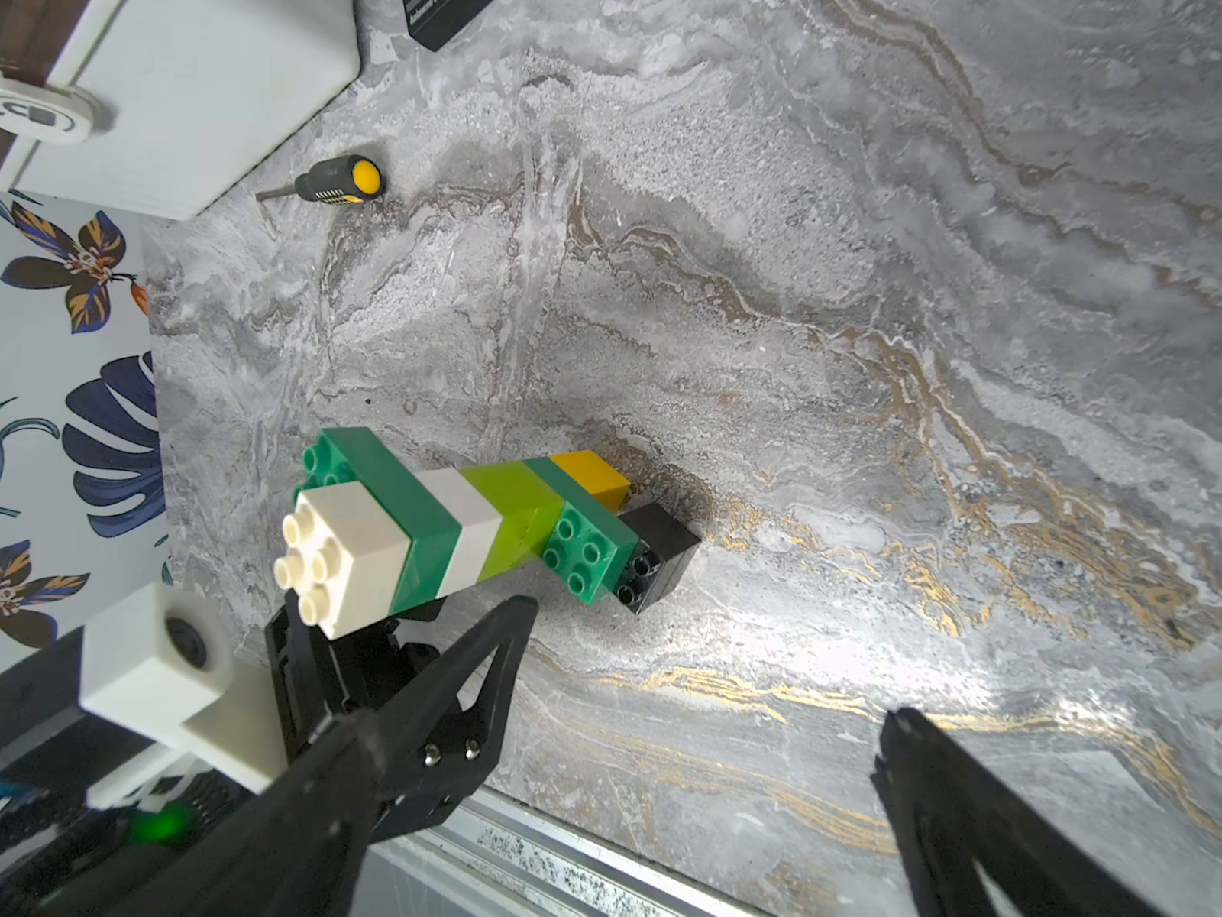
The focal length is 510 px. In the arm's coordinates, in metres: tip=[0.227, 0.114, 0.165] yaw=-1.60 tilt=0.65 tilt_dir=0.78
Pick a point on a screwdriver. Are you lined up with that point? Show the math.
Screwdriver: at (343, 179)
Where the gripper would land, going straight down: (810, 557)
Error right in the image: about -0.300 m
Error up in the image: about 0.209 m
Image right, in the arm's axes = (cos(yaw), sin(yaw)) = (cos(-1.60), sin(-1.60)) = (-0.029, -1.000)
Image up, in the arm's axes = (-sin(yaw), cos(yaw)) = (1.000, -0.029)
Move = error right * image right + error up * image up = -0.300 * (-0.029, -1.000) + 0.209 * (1.000, -0.029) = (0.218, 0.294) m
Target = tip + move = (0.227, 0.114) + (0.218, 0.294) = (0.445, 0.408) m
Distance to move = sqrt(0.218^2 + 0.294^2) = 0.366 m
Lined up (within 0.02 m)? 0.366 >= 0.02, so no
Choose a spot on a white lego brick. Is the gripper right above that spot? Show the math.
White lego brick: at (460, 498)
Where the gripper would land, going straight down: (810, 557)
Error right in the image: about -0.109 m
Error up in the image: about 0.030 m
Image right, in the arm's axes = (cos(yaw), sin(yaw)) = (cos(-1.60), sin(-1.60)) = (-0.029, -1.000)
Image up, in the arm's axes = (-sin(yaw), cos(yaw)) = (1.000, -0.029)
Move = error right * image right + error up * image up = -0.109 * (-0.029, -1.000) + 0.030 * (1.000, -0.029) = (0.033, 0.108) m
Target = tip + move = (0.227, 0.114) + (0.033, 0.108) = (0.260, 0.222) m
Distance to move = sqrt(0.033^2 + 0.108^2) = 0.113 m
Lined up (within 0.02 m)? 0.113 >= 0.02, so no
